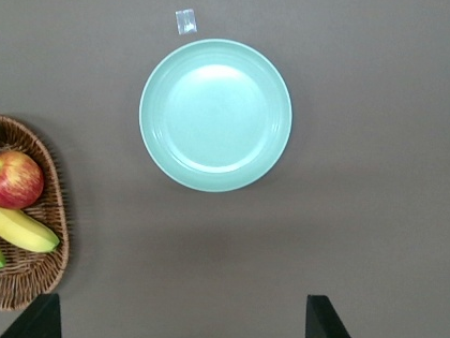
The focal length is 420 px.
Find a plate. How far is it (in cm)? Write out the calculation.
Pixel: (215, 101)
Edges: (139, 115), (291, 115)
Size in the image = 291 - 139 = 152 px
True size ≈ 19.9 cm
Depth = focal length · true size / size in the image = 420 · 19.9 / 152 = 55.0 cm
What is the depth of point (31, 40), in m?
0.561
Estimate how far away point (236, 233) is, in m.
0.582
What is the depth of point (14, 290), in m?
0.594
